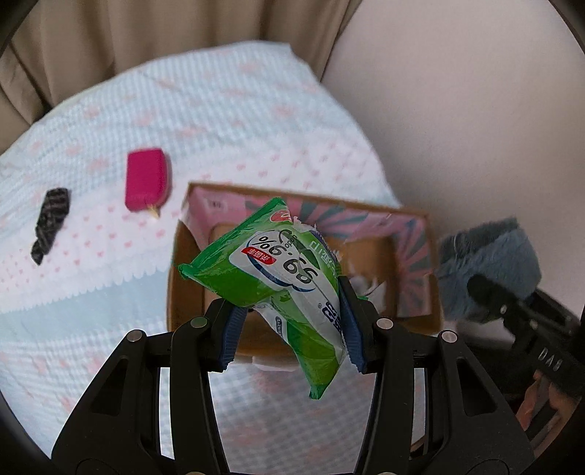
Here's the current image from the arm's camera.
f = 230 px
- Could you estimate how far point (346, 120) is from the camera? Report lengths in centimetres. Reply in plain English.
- Point (346, 120) lies at roughly 46.8 centimetres from the camera.
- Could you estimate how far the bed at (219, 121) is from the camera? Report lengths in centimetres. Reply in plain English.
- The bed at (219, 121) lies at roughly 40.1 centimetres from the camera.
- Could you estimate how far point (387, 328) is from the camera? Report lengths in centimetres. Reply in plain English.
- Point (387, 328) lies at roughly 7.1 centimetres from the camera.
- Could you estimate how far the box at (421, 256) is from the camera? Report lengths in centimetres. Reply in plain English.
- The box at (421, 256) lies at roughly 28.5 centimetres from the camera.
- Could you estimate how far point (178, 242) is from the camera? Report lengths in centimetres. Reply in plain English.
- Point (178, 242) lies at roughly 21.5 centimetres from the camera.
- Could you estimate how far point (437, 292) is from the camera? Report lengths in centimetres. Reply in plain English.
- Point (437, 292) lies at roughly 24.6 centimetres from the camera.
